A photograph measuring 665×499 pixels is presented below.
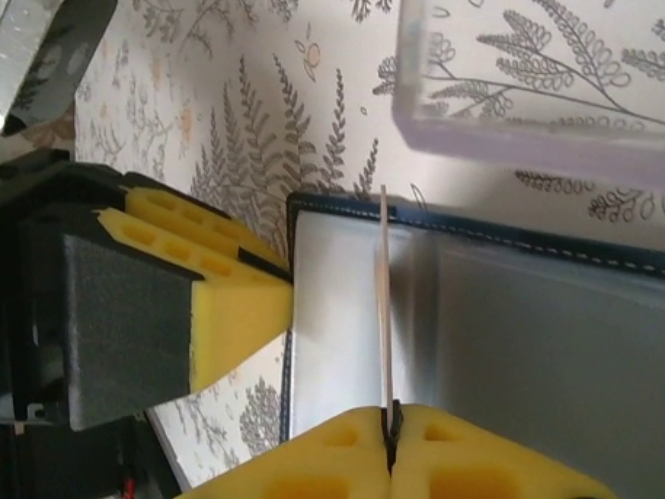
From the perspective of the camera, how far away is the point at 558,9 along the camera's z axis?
10.1 centimetres

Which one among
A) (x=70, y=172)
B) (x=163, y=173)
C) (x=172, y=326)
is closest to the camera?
(x=172, y=326)

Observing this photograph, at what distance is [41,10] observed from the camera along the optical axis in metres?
0.136

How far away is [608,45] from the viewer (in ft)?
0.305

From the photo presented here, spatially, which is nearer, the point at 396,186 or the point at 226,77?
the point at 396,186

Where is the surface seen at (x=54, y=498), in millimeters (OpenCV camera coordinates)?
(-174, 156, 380)

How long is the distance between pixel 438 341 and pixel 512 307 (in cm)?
2.6

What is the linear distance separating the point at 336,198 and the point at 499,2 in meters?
0.077

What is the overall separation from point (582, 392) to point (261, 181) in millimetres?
145

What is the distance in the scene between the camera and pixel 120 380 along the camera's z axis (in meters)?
0.165

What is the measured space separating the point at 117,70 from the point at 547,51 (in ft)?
1.203

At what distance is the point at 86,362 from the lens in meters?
0.161

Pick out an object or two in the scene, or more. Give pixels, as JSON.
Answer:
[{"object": "orange card", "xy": [384, 293]}]

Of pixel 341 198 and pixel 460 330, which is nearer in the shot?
pixel 460 330

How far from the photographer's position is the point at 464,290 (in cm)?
12.9

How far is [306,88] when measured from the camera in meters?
0.182

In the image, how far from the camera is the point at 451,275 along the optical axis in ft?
0.436

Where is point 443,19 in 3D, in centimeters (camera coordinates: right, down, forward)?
(2.6, -5.3, 12.7)
